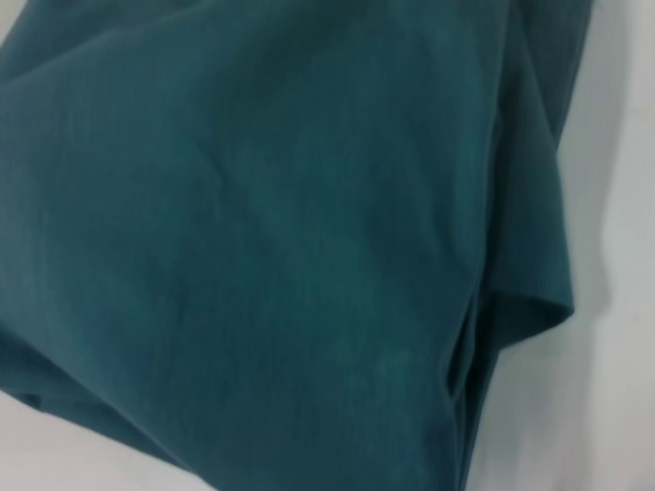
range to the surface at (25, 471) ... 12.0 inches.
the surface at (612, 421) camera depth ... 8.3 inches.
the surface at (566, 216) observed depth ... 9.1 inches.
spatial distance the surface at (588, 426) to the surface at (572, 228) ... 2.7 inches.
